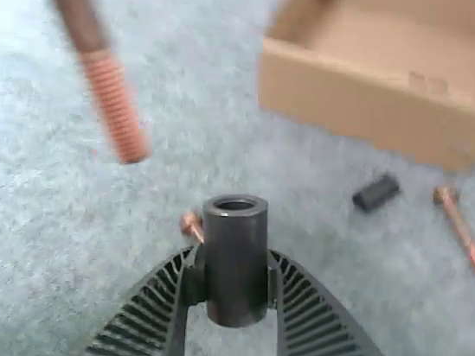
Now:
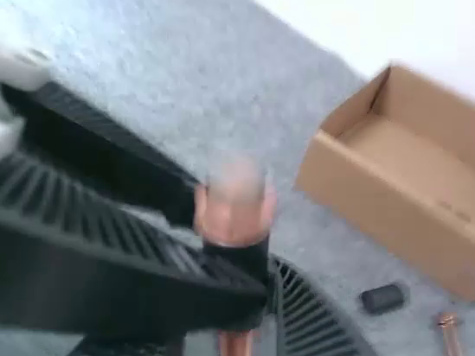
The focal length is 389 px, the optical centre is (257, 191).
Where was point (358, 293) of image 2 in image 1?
[349, 195]
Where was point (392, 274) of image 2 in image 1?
[381, 167]
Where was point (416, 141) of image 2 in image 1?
[379, 20]
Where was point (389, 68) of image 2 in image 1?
out of view
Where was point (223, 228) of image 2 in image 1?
moved
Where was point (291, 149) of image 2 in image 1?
[248, 71]
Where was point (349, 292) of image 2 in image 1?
[340, 197]
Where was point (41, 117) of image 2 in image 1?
moved
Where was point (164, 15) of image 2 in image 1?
out of view
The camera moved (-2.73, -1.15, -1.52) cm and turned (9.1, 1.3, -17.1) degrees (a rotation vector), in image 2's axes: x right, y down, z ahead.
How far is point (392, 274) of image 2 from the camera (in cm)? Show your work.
Same point in image 1: (381, 167)
Lens distortion: small
Without the rotation = (381, 167) rotated by (-9.1, -1.3, 17.1) degrees = (365, 264)
Parallax in x = 365 - 392 = -27 px
Pixels from centre = 365 - 257 = 108 px
Depth = (focal length * move right - pixels from centre * move ahead) / parallax = (389 * (-2.73) - 108 * (-1.52)) / (-27) = (-1061.97 - (-164.16)) / (-27) = -897.81 / (-27) = 33.3 cm
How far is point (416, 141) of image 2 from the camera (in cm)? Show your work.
Same point in image 1: (379, 20)
Lens distortion: small
Without the rotation = (379, 20) rotated by (-9.1, -1.3, 17.1) degrees = (398, 128)
Parallax in x = 398 - 416 = -18 px
Pixels from centre = 398 - 257 = 141 px
Depth = (focal length * move right - pixels from centre * move ahead) / parallax = (389 * (-2.73) - 141 * (-1.52)) / (-18) = (-1061.97 - (-214.32)) / (-18) = -847.65 / (-18) = 47.1 cm
